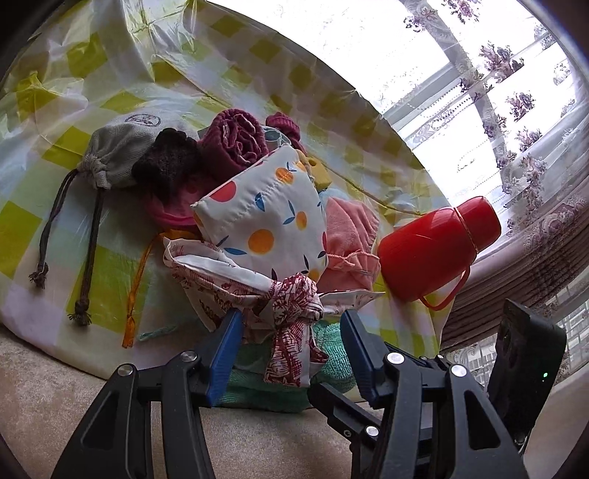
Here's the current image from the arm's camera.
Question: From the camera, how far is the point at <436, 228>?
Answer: The point at <436, 228> lies at roughly 30.4 cm from the camera.

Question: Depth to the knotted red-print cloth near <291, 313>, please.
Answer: Seen from the camera, the knotted red-print cloth near <291, 313> lies at a depth of 12.4 cm.

